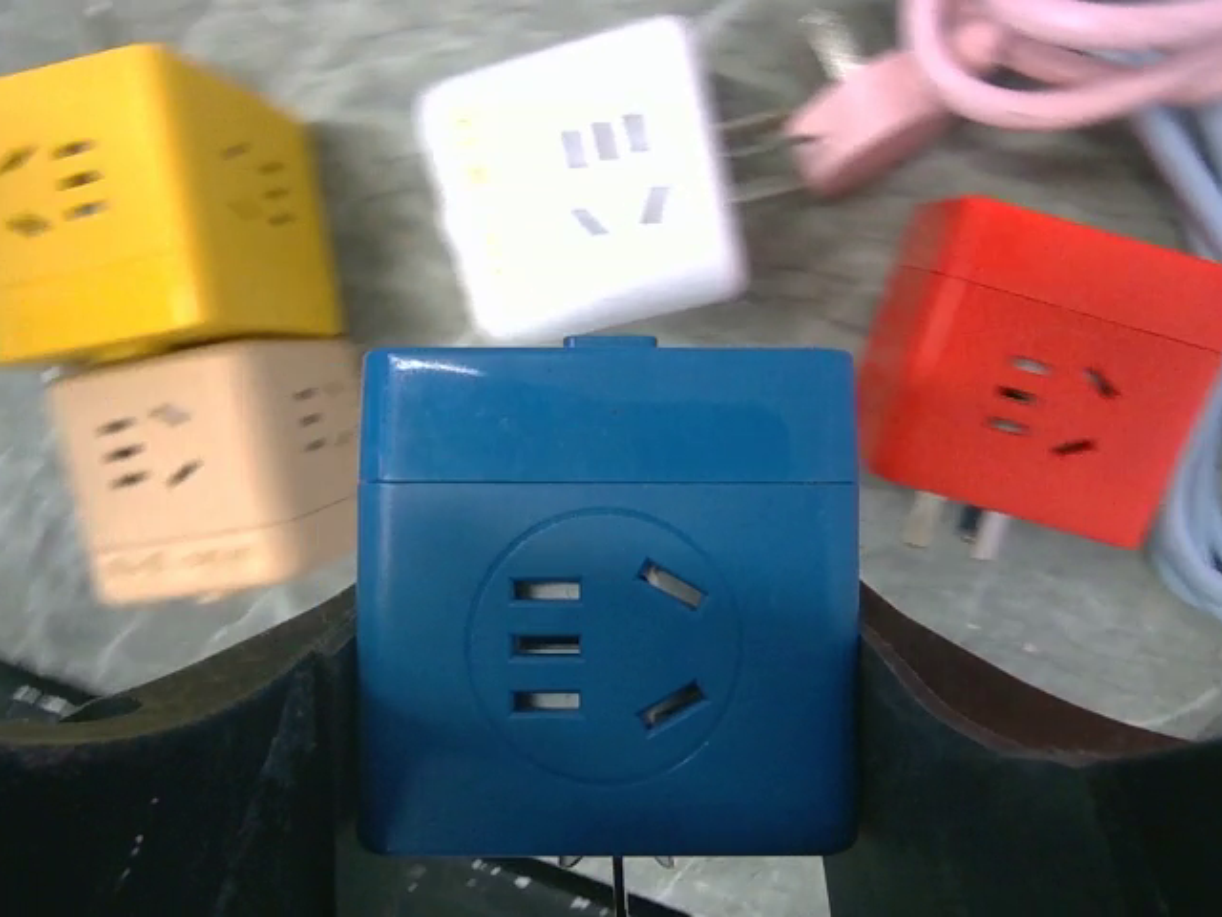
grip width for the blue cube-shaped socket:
5.5 cm
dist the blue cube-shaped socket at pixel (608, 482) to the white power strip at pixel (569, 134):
9.7 cm
